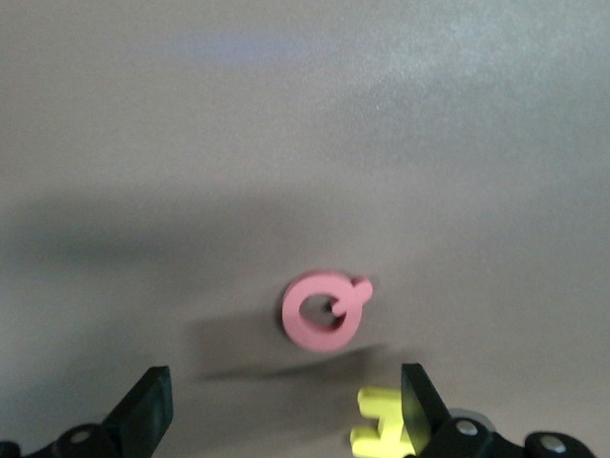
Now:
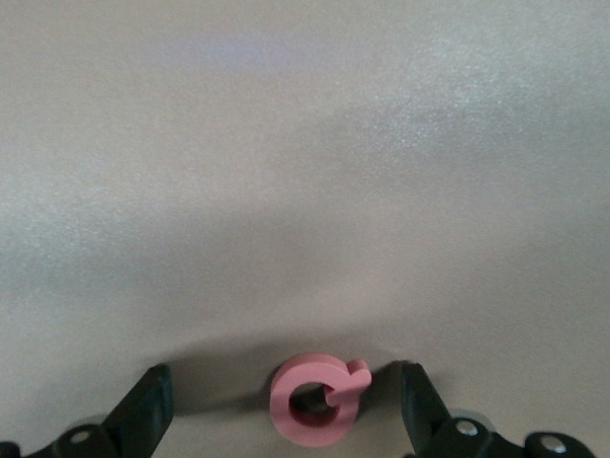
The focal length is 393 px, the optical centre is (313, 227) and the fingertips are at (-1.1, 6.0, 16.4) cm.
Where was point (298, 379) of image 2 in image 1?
[307, 291]
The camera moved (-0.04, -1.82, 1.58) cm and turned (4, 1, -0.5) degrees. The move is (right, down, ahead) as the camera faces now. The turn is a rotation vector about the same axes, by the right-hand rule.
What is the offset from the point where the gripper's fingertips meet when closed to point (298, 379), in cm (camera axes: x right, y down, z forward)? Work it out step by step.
In image 1: (307, 291)
Lens distortion: small
Corrected for the turn = (307, 291) rotated by (-4, -1, 0.5) degrees = (299, 319)
Parallax in y = 319 - 379 = -60 px
Pixels from centre = 319 - 227 = 92 px
Depth = (focal length * move down - pixels from centre * move ahead) / parallax = (393 * (-1.82) - 92 * 1.58) / (-60) = (-715.26 - 145.36) / (-60) = -860.62 / (-60) = 14.3 cm
Right of the camera = (x - centre x) * depth / focal length = (298 - 313) * 14.3 / 393 = -0.5 cm
Down from the camera = (y - centre y) * depth / focal length = (379 - 227) * 14.3 / 393 = 5.5 cm
Offset = (right, down, depth) - fingertips = (-0.5, 5.5, 14.3) - (-1.1, 6.0, 16.4) = (0.6, -0.5, -2.1) cm
Between the fingers? yes
